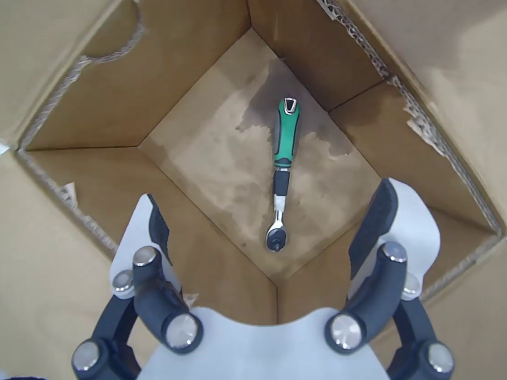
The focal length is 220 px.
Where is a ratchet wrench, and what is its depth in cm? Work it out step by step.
Pixel: (280, 168)
Edges: (275, 252), (290, 96)
Apparent size = √((290 - 275)² + (252 - 96)²) = 157 px
Physical size ≈ 20.4 cm
Distance = focal length × physical size / apparent size = 220 × 20.4 / 157 = 28.6 cm
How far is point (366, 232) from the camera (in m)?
0.092
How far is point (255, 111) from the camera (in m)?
0.288
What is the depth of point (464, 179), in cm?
14.4
